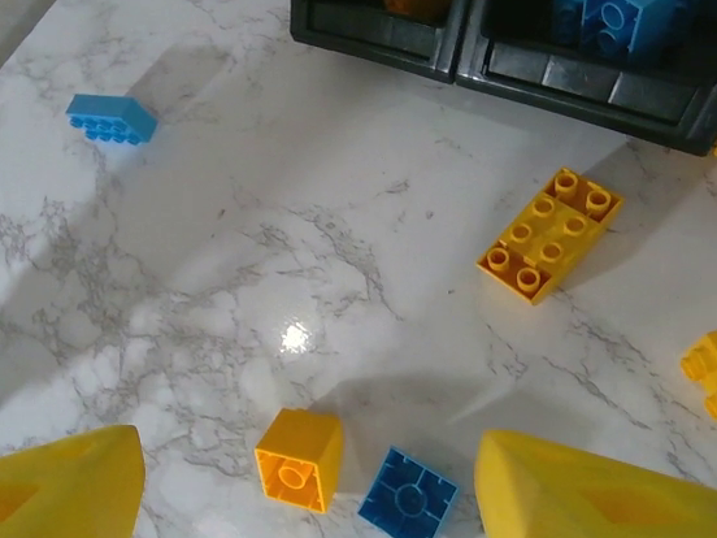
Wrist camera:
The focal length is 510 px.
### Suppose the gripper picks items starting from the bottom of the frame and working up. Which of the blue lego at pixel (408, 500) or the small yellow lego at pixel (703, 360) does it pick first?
the blue lego

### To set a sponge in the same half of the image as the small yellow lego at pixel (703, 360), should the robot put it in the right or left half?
right

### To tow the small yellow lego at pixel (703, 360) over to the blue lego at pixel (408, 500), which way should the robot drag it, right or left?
left

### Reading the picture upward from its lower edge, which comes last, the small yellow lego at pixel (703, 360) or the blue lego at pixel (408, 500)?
the small yellow lego

